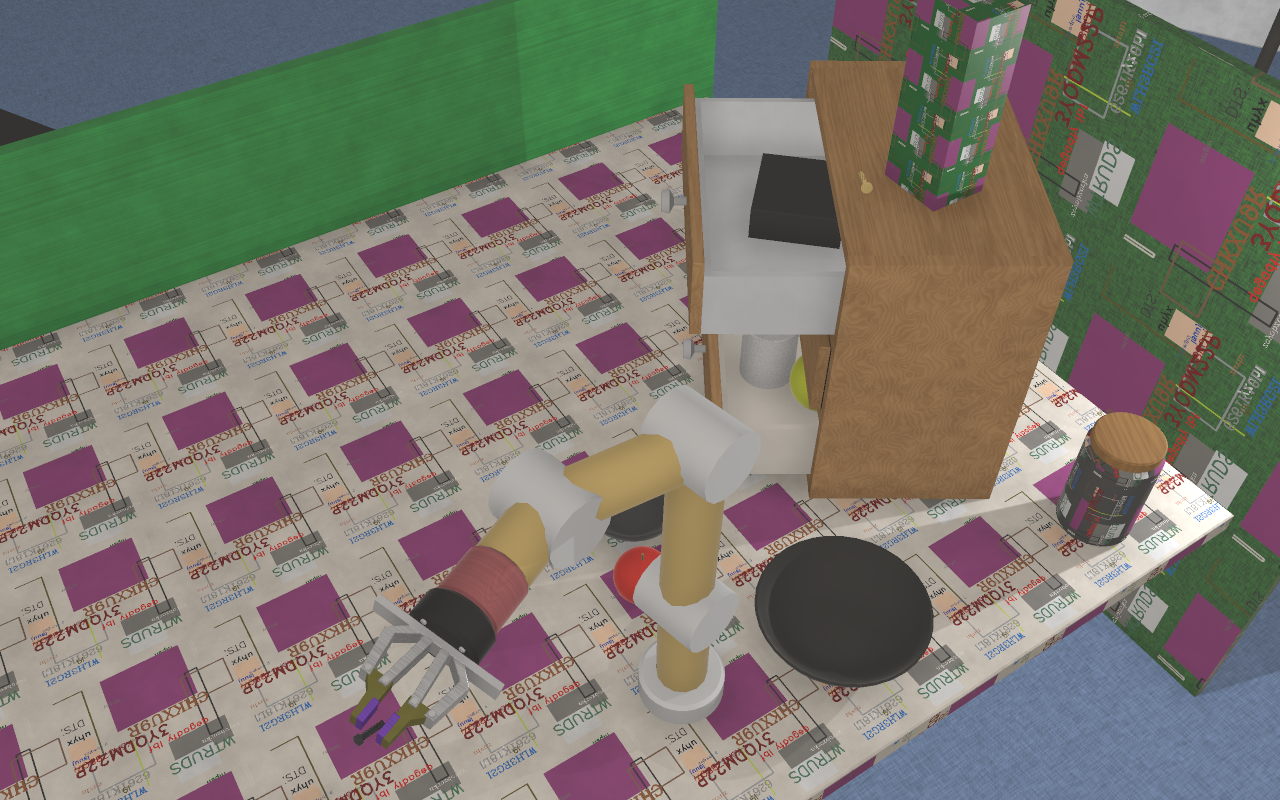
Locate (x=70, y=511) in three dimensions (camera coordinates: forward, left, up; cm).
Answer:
(135.6, 66.8, -13.1)

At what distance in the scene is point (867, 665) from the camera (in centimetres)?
121.3

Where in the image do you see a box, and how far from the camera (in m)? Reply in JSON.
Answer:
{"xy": [953, 96], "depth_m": 1.083}

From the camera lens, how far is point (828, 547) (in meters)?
1.280

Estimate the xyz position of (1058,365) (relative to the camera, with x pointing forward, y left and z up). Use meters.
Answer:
(1.923, -0.696, 0.057)

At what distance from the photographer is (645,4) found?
1781 millimetres

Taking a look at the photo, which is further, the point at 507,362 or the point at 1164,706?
the point at 1164,706

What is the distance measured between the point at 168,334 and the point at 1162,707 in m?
1.680

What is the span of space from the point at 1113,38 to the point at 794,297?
2.438 feet

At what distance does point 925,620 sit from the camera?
1213 millimetres

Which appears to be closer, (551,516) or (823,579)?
(551,516)

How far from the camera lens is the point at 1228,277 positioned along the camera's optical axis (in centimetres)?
157.4

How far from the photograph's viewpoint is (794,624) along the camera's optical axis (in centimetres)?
124.8

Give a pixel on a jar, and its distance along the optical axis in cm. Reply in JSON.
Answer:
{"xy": [1111, 478], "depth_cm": 124.2}

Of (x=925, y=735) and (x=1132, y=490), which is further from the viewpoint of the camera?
(x=925, y=735)

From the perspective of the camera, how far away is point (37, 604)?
126.8 centimetres

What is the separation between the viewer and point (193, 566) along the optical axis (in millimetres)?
1303

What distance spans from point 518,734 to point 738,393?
52.2cm

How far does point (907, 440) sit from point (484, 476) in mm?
500
